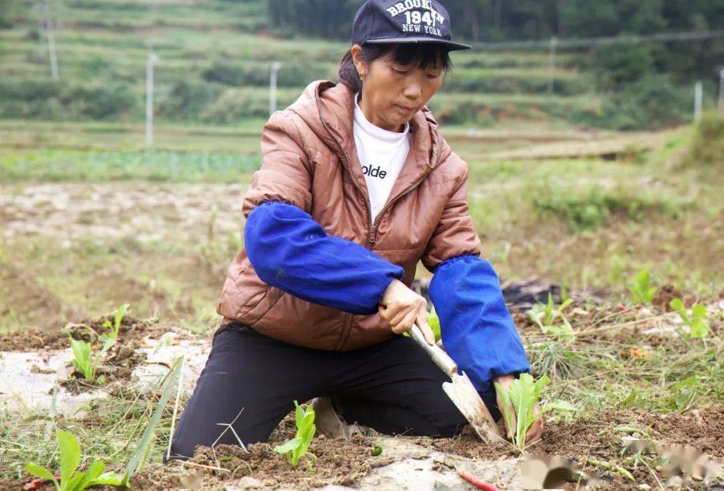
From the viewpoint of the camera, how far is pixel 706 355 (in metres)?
2.94

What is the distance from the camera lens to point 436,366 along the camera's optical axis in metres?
2.51

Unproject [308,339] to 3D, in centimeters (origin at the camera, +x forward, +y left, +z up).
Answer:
(233, 15, -27)

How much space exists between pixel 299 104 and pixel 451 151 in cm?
49

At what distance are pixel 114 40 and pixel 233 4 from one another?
11.3 m

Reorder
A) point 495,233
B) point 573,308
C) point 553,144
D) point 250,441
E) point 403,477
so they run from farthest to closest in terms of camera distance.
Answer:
point 553,144
point 495,233
point 573,308
point 250,441
point 403,477

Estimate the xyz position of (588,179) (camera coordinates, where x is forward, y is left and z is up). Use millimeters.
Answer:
(9328, -2576, 749)

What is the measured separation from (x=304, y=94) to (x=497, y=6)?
126ft

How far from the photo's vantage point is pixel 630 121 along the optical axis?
30.1 meters

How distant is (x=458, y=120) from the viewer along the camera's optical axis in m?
31.0

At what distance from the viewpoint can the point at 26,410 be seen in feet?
8.11

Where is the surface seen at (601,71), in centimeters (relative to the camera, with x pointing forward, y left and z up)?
(3459, -1009, 732)

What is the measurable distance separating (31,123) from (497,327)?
28.6 meters

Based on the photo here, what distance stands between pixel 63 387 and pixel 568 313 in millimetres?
2076

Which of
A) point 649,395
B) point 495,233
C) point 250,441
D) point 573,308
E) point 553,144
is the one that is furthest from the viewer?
point 553,144

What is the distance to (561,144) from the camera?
18.8 metres

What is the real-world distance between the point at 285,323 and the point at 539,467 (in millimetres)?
790

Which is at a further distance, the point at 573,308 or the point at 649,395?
the point at 573,308

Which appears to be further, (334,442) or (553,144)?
(553,144)

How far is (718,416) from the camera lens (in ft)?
7.56

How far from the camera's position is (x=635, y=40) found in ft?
112

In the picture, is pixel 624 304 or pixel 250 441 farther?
pixel 624 304

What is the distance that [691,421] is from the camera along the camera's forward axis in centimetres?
225
